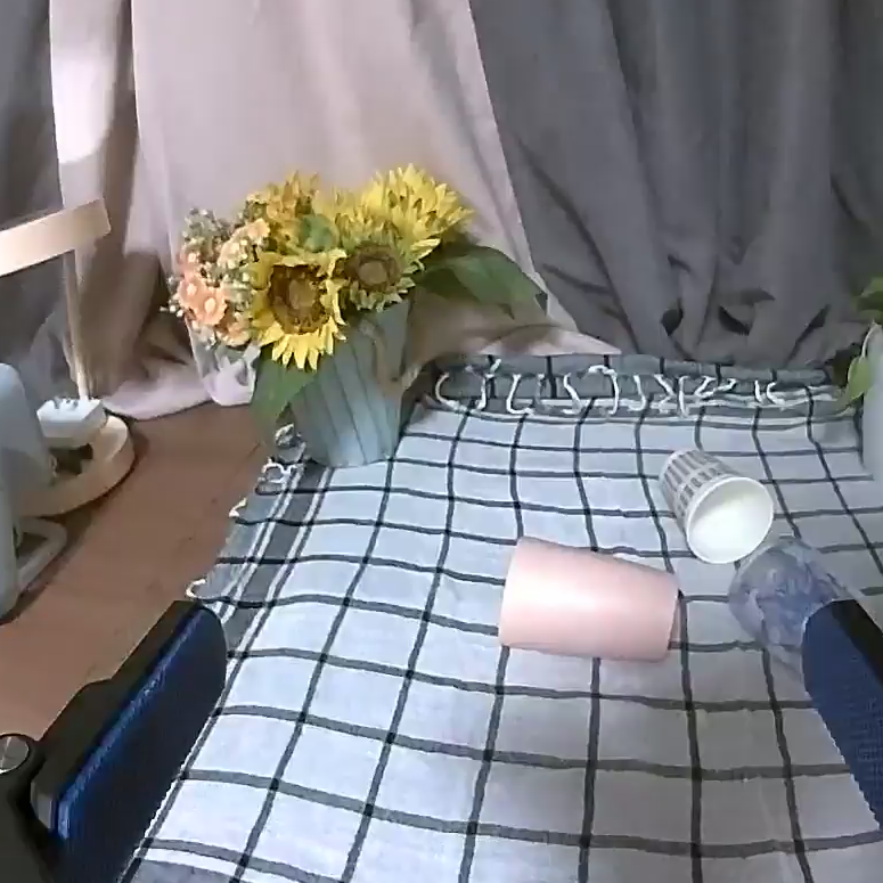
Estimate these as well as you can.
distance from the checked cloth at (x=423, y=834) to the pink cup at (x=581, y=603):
6.6 in
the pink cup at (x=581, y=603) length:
4.2 in
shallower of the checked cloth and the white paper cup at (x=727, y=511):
The checked cloth
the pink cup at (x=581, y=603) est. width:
2.6 in
